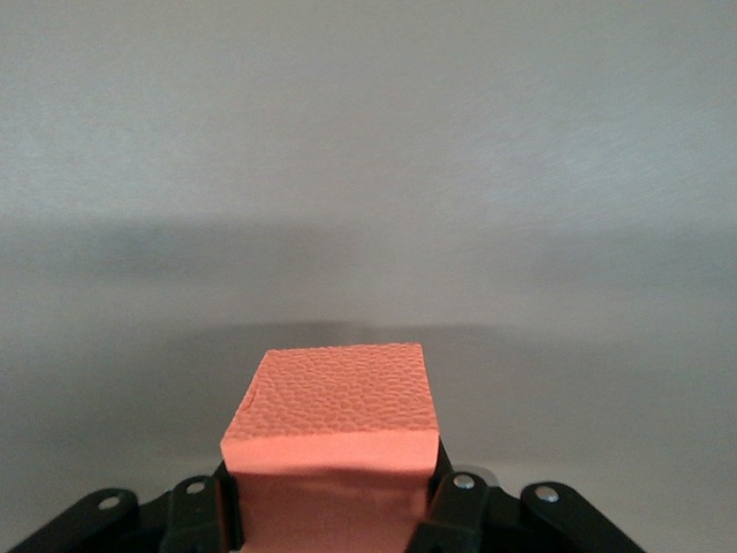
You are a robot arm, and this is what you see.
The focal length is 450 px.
the spot at 55,406 distance from lens (centimeters): 24.3
orange block (x, y): 334,445
